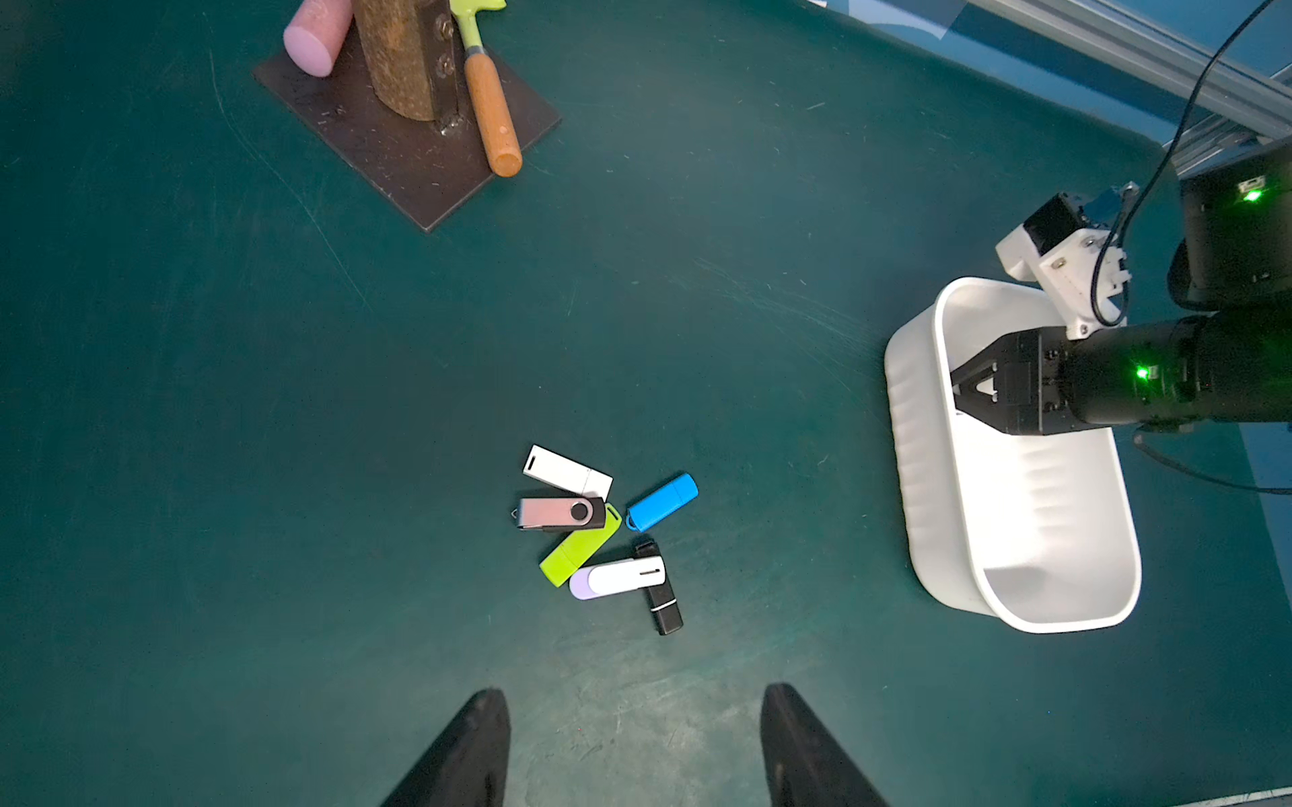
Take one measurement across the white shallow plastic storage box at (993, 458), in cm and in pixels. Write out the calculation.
True size ≈ 17.6 cm
Edge pixels: (899, 472), (1113, 441)
Size in pixels = √((1113 - 899)² + (472 - 441)²) = 216 px
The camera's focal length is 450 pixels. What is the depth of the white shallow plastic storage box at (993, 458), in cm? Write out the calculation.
Depth = focal length × true size / size in pixels = 450 × 17.6 / 216 = 36.7 cm
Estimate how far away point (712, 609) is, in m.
0.30
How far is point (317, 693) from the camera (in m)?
0.24
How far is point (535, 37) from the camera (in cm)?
35.4
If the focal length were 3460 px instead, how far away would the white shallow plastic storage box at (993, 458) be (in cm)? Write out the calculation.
Depth = focal length × true size / size in pixels = 3460 × 17.6 / 216 = 281.9 cm
